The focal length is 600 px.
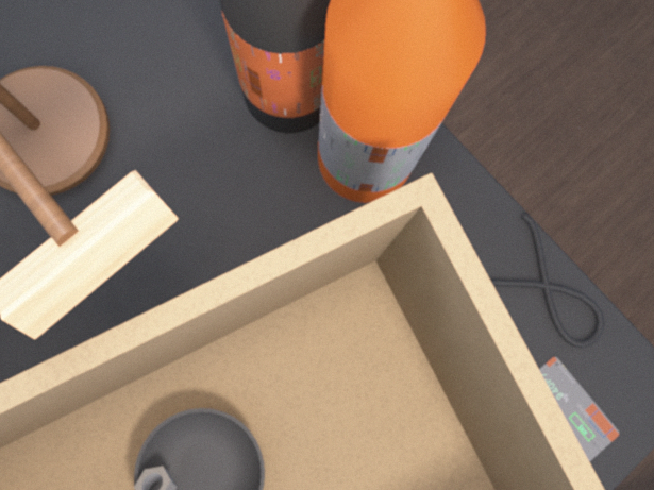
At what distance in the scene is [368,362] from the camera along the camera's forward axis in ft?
1.721

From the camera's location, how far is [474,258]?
0.322 meters

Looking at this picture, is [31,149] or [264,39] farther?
[31,149]

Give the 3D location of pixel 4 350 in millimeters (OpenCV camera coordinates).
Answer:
(-279, 91, 519)

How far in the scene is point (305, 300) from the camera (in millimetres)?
532

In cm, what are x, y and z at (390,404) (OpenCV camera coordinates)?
(5.5, 13.8, 51.9)

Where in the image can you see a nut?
[151,478]

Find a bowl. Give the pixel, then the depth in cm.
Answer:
(204, 457), 50.3 cm

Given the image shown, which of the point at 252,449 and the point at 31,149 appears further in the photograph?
the point at 31,149

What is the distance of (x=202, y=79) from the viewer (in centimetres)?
56.6

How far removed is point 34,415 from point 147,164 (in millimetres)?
248

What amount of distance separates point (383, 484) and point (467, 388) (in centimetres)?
13.9

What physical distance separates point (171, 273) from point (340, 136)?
0.216 metres

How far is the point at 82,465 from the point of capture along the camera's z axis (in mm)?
503

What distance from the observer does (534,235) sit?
54.6 centimetres

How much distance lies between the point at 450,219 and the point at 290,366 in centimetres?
25.0

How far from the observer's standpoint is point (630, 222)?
129.1 centimetres

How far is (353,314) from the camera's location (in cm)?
53.1

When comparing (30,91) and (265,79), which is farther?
(30,91)
